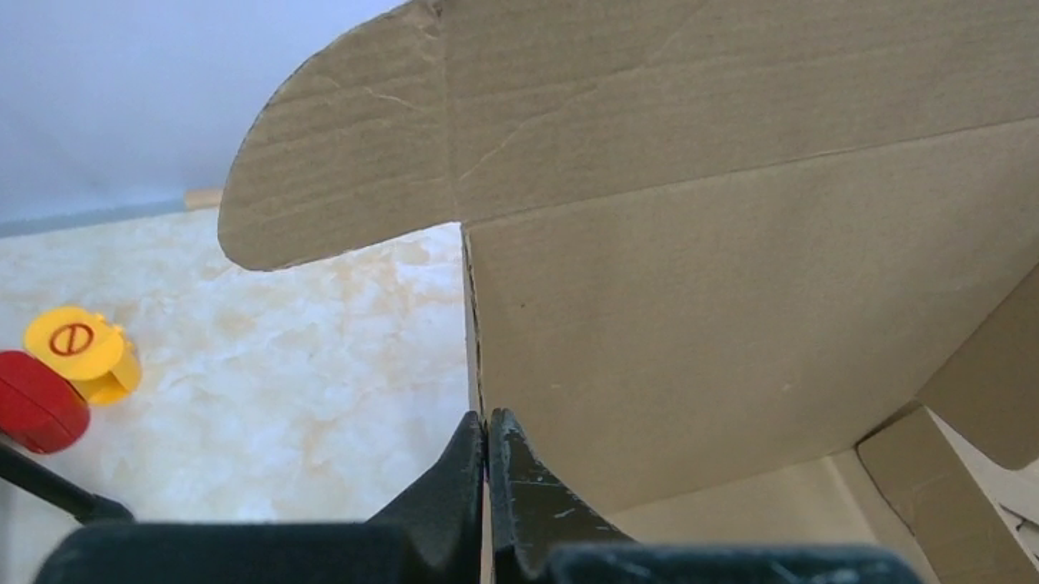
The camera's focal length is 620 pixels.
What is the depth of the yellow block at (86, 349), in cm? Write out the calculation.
Actual size ~ 6.9 cm
Edge pixels: (44, 314), (134, 389)
Apparent size = sqrt((134 - 44)**2 + (389 - 314)**2) = 117 px
Depth = focal length * actual size / apparent size = 620 * 6.9 / 117 = 36.6 cm
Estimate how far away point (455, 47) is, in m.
0.112
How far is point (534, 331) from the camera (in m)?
0.195
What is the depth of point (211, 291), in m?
0.435
